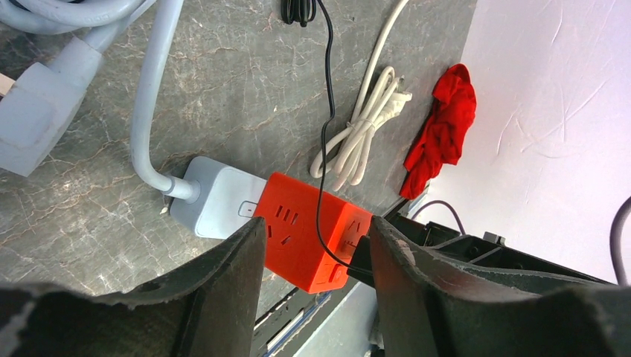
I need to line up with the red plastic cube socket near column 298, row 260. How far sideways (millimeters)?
Left: 11 millimeters
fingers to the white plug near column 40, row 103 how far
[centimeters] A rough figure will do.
Approximately 11 centimeters
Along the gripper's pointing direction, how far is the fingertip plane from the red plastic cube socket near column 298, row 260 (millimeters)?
Approximately 5 millimeters
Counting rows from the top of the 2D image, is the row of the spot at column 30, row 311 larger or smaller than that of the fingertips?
Larger
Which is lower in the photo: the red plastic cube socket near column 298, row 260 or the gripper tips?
The red plastic cube socket near column 298, row 260
